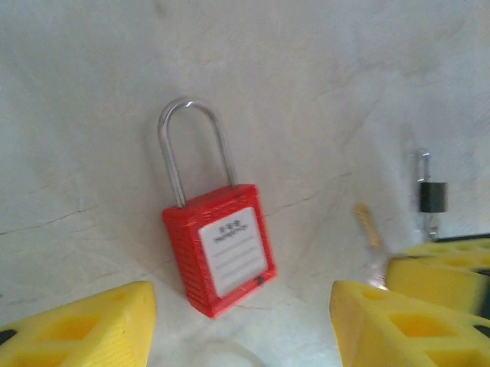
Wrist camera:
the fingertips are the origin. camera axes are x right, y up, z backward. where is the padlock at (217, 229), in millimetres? -10, 17, -26
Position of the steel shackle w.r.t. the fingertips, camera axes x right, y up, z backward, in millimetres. -26, 71, -37
